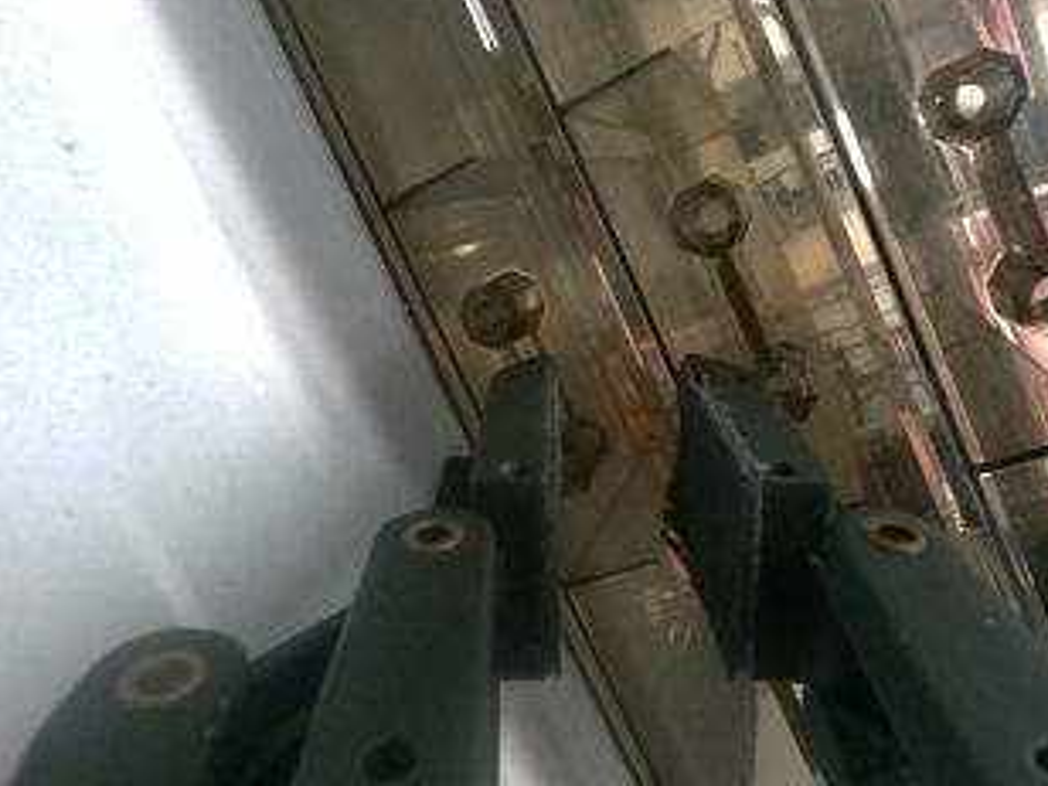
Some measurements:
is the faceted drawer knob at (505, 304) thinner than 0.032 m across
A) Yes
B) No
A) Yes
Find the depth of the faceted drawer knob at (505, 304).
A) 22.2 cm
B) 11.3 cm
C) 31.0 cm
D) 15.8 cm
B) 11.3 cm
